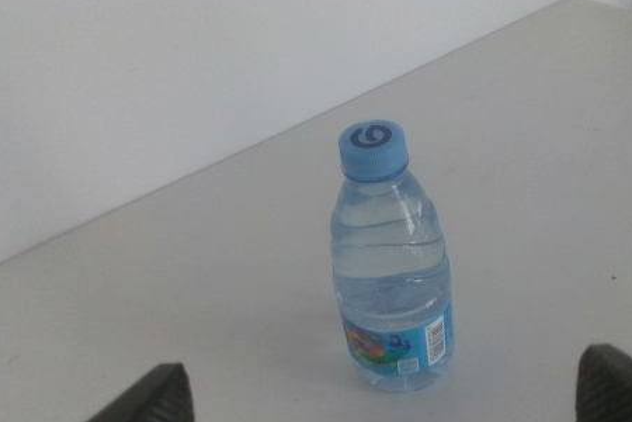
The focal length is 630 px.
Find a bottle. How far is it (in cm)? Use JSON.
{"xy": [389, 253], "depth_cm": 32.0}
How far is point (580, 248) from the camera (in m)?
0.456
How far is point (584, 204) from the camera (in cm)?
49.4
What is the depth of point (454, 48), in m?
0.725
